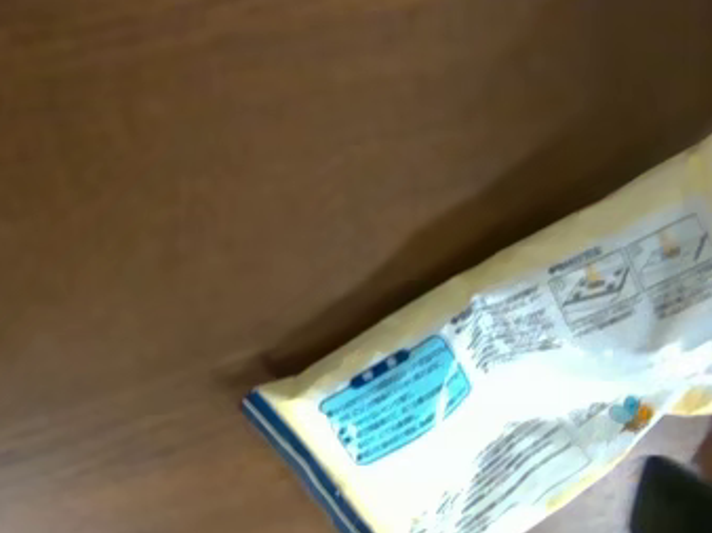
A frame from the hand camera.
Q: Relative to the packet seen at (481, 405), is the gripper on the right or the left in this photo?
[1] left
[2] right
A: 1
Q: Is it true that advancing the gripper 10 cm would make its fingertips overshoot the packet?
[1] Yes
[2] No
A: 2
